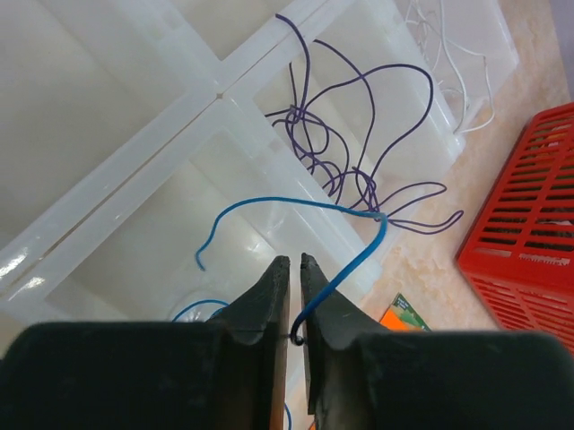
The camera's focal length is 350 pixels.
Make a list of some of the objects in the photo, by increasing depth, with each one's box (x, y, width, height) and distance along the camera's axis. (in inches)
white plastic bin: [226, 0, 239, 259], 8.5 in
white plastic bin: [7, 101, 373, 220], 8.5 in
white plastic bin: [115, 0, 210, 93], 9.5 in
purple cable: [265, 14, 199, 221], 10.6 in
white plastic bin: [396, 0, 123, 130], 11.2 in
red plastic basket: [457, 103, 117, 250], 13.1 in

